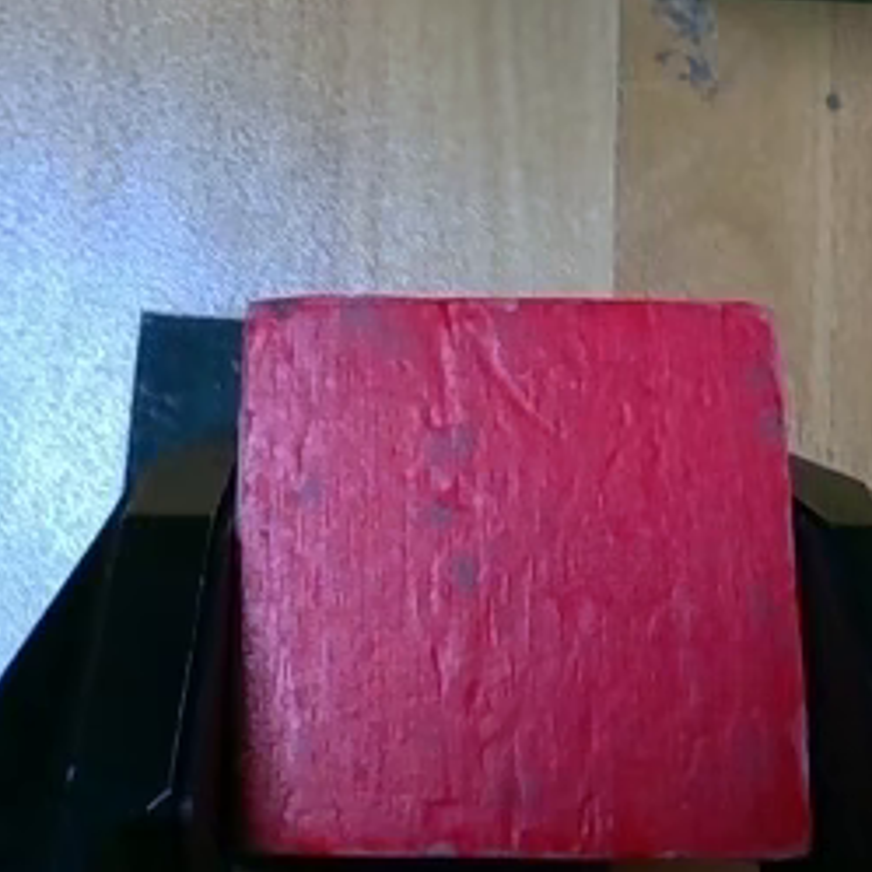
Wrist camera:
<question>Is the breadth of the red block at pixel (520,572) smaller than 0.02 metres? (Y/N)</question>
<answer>N</answer>
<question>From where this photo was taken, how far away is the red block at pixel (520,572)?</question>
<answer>Looks like 10.1 centimetres.</answer>
